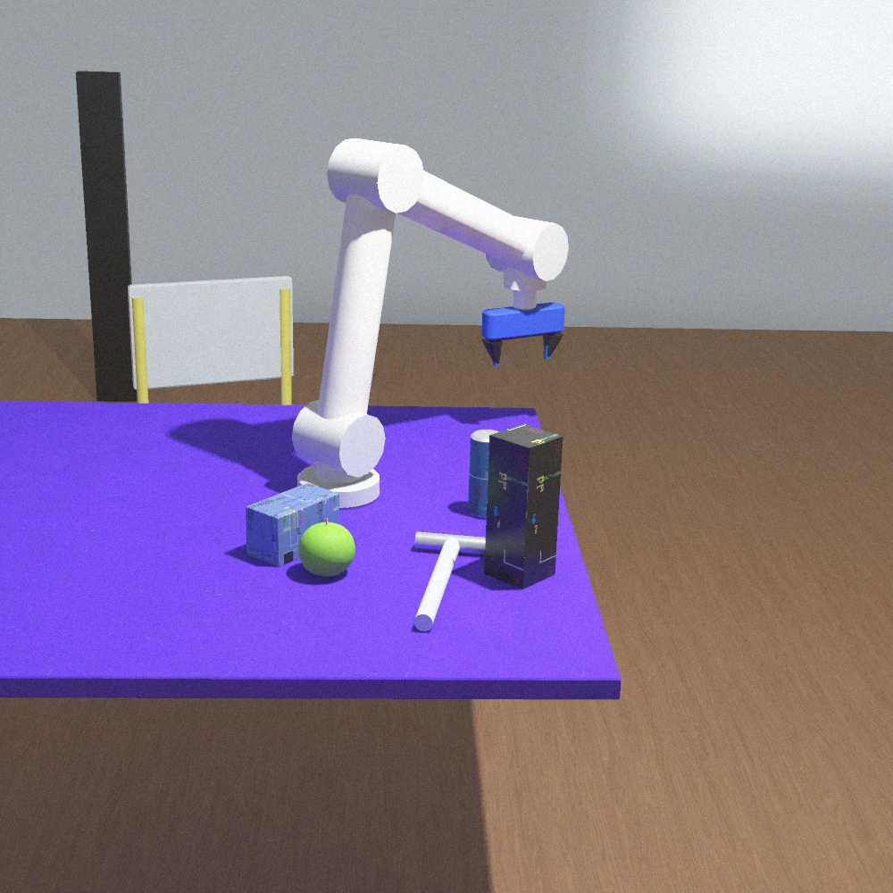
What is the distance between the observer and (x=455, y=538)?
1.981 m

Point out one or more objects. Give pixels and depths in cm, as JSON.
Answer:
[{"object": "box", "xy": [522, 504], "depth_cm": 184.0}]

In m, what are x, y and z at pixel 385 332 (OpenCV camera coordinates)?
(-0.287, -0.535, 6.306)

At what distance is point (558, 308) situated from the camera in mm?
2459

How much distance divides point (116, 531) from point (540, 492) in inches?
25.94

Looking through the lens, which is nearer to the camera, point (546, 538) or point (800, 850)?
point (546, 538)

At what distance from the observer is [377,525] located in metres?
2.082

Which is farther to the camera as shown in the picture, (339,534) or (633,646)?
(633,646)

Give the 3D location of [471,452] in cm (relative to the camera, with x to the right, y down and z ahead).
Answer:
(4.0, 0.9, 209.1)

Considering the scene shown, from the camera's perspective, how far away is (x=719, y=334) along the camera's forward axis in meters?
6.431

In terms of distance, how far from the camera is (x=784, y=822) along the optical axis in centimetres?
273.1

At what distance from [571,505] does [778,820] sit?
67.11 inches

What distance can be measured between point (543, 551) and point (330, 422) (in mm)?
433

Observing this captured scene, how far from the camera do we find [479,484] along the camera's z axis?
209.5 cm

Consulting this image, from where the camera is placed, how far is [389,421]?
8.406 feet

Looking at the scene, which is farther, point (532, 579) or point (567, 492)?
point (567, 492)

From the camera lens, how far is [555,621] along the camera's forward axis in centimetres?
178.8

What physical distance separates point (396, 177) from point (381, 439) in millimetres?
417
